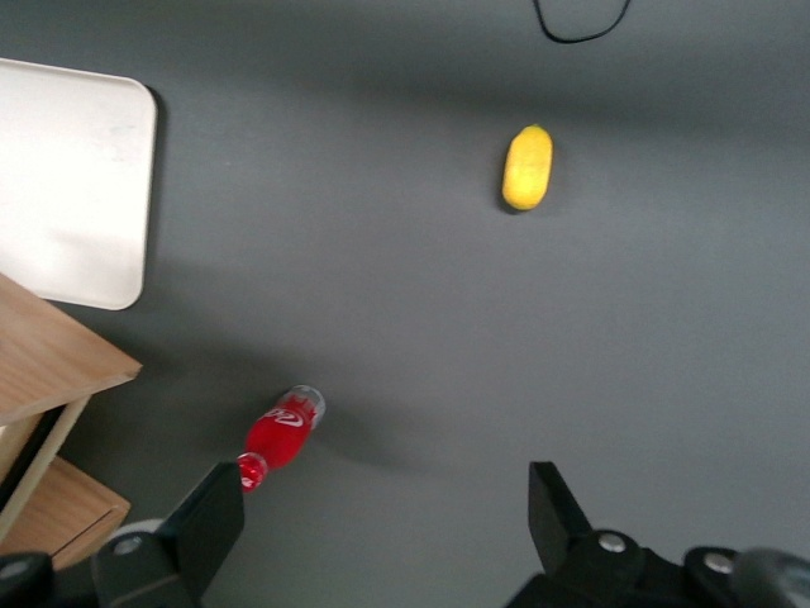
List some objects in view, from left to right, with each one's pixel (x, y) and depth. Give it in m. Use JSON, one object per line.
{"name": "wooden box", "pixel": [51, 364], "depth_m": 0.354}
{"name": "white tray", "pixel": [76, 147], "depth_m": 0.568}
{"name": "red soda bottle", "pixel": [274, 440], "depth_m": 0.465}
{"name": "yellow oblong object", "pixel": [528, 162], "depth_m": 0.506}

